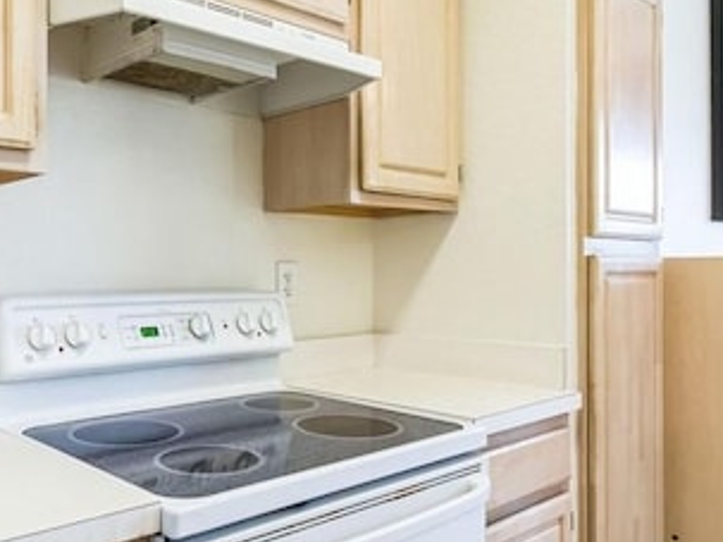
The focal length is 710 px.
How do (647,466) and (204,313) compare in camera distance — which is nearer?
(204,313)

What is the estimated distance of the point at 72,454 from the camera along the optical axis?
109 centimetres

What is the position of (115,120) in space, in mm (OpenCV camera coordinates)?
(-548, -334, 1523)

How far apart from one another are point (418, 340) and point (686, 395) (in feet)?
2.58

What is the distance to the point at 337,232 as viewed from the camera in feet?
6.88

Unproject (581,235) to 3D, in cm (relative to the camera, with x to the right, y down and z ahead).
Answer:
(52, -8, 190)

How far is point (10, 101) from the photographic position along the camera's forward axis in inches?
41.4

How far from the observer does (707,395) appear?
221 cm

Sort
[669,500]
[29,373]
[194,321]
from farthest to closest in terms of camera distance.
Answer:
1. [669,500]
2. [194,321]
3. [29,373]

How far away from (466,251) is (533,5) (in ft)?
2.07

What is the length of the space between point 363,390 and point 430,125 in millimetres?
694

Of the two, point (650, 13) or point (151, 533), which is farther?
point (650, 13)

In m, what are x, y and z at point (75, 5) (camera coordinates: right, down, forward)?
(-0.46, -0.43, 1.10)

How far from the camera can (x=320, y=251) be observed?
2.04 meters

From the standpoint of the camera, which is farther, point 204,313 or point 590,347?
point 590,347

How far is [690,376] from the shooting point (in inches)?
88.0

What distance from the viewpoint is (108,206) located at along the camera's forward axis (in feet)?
4.96

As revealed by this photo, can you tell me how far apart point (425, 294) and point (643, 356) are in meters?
0.61

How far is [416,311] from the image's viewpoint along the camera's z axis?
6.92 ft

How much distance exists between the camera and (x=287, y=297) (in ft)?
6.33

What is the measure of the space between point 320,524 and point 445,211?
112 cm

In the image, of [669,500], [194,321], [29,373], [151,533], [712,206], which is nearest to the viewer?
[151,533]

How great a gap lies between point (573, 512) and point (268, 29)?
1.34 metres
